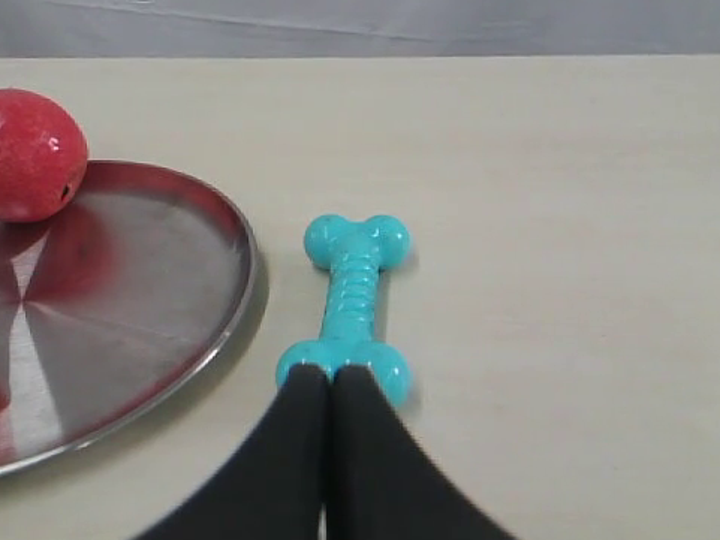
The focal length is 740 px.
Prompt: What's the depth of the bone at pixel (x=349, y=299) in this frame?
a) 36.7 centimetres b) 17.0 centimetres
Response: a

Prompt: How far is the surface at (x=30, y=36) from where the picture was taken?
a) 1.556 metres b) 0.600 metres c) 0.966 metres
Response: c

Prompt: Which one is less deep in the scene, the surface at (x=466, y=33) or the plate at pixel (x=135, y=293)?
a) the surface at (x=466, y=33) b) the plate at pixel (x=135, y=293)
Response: b

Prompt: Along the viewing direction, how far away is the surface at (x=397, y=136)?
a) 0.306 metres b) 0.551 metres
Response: b

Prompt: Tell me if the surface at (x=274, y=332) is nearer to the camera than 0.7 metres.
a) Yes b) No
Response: a

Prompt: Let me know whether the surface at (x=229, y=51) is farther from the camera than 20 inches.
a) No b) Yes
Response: b

